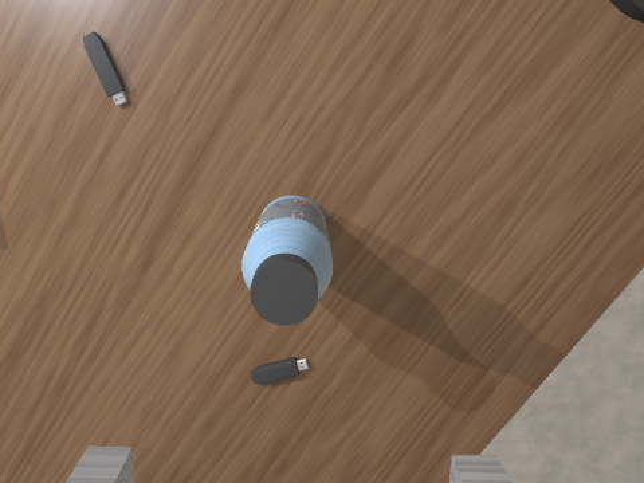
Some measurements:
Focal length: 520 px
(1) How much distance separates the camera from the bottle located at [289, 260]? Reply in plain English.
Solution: It's about 22.6 cm away.
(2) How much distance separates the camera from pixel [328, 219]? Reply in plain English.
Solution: It's about 35.8 cm away.
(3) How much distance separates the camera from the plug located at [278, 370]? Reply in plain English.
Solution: It's about 37.5 cm away.
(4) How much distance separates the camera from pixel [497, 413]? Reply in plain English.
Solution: It's about 39.6 cm away.
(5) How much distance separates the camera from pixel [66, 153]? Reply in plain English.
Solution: It's about 34.3 cm away.
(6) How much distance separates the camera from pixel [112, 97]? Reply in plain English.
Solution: It's about 33.1 cm away.
